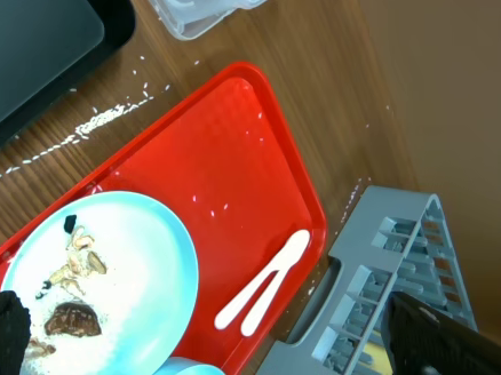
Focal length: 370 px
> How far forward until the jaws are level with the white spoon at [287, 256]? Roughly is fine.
Something like 32 centimetres.
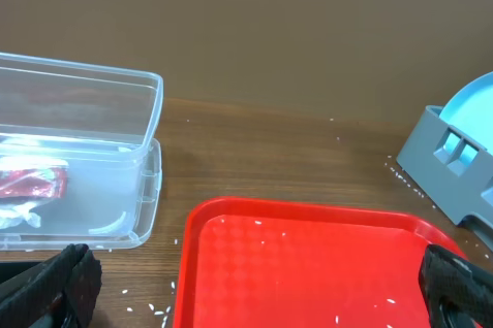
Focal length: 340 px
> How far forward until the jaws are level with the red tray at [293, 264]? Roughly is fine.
Something like 17 centimetres.
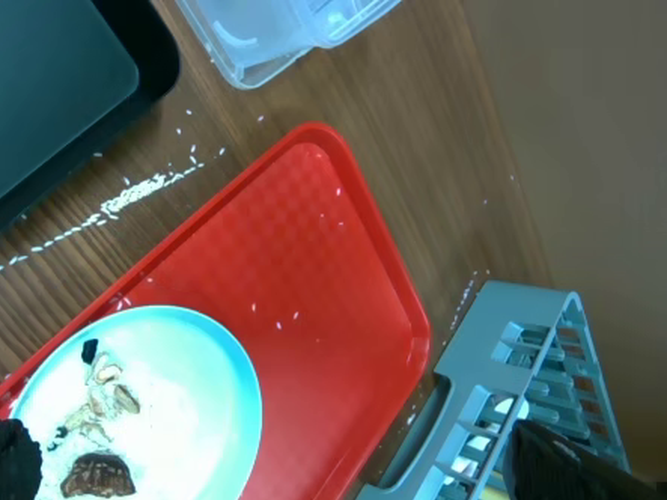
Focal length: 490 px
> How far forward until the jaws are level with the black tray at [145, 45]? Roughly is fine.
Something like 27 centimetres.
